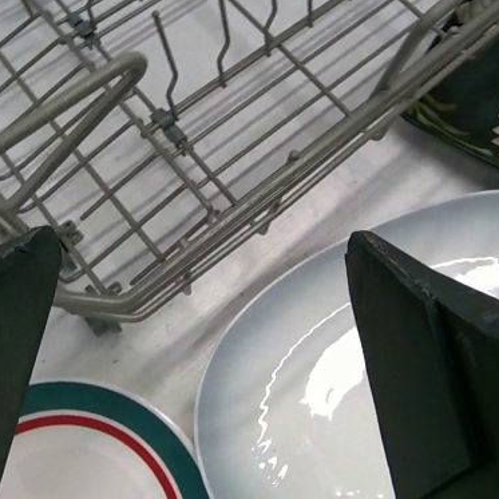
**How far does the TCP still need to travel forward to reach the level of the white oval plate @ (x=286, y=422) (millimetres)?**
8 millimetres more.

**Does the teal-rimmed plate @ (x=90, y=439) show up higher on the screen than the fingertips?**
No.

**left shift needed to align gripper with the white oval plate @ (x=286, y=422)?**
No.

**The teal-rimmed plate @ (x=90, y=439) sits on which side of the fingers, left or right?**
Left.

